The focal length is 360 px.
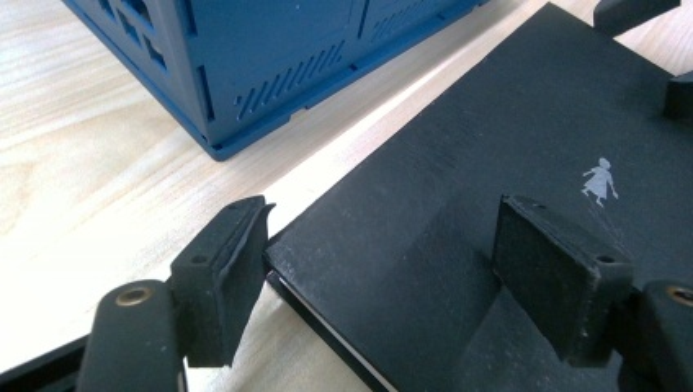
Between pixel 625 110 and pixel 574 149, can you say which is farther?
pixel 625 110

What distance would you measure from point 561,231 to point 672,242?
7.1 centimetres

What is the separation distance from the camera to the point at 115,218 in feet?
0.42

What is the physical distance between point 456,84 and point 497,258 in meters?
0.08

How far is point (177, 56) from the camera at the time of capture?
0.365ft

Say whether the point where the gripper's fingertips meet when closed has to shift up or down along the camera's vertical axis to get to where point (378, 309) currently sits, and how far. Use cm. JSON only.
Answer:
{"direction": "down", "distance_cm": 2.1}

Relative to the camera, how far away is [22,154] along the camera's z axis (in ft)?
0.44

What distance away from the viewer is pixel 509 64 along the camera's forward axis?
160 millimetres

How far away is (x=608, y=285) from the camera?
6.2 centimetres

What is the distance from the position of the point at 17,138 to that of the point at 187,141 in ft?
0.20

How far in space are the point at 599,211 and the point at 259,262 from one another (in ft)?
0.34

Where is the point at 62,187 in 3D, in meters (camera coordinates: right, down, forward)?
(-0.106, -0.003, 0.131)

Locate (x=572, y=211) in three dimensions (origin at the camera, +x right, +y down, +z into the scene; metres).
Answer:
(0.070, 0.005, 0.109)

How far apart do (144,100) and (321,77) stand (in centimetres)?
8.0

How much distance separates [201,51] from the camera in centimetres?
10.6

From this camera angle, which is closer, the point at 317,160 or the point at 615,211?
the point at 615,211

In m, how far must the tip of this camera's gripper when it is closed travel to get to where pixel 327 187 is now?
0.05

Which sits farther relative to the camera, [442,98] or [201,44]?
[442,98]

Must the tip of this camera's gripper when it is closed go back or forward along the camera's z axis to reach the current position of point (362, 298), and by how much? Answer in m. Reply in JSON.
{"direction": "back", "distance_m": 0.022}

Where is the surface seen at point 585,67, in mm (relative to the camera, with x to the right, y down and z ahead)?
(115, -62, 170)

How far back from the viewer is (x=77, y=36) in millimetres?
166

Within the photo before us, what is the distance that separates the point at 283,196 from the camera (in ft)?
0.48

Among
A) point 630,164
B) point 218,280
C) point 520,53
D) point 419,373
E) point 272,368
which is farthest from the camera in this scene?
point 520,53

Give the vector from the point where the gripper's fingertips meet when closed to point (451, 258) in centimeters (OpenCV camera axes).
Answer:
(1.7, 0.9, -2.2)

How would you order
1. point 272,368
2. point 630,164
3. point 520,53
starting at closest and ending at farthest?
point 272,368 → point 630,164 → point 520,53

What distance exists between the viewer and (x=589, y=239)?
0.233ft
